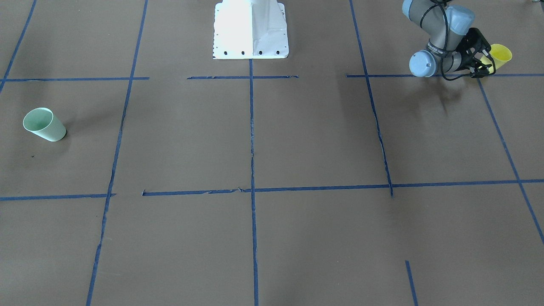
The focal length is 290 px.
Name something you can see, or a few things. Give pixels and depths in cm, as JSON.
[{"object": "green plastic cup", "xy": [42, 122], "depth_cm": 84.8}]
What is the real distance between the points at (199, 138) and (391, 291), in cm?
66.7
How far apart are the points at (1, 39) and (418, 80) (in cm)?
144.1
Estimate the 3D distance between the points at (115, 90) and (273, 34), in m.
0.566
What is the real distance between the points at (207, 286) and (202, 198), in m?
0.225
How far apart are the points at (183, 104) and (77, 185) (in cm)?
37.6
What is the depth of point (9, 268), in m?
0.726
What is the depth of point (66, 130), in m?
0.876
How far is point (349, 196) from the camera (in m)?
0.840
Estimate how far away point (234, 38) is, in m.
1.044
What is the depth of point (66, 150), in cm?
85.6
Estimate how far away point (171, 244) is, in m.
0.768
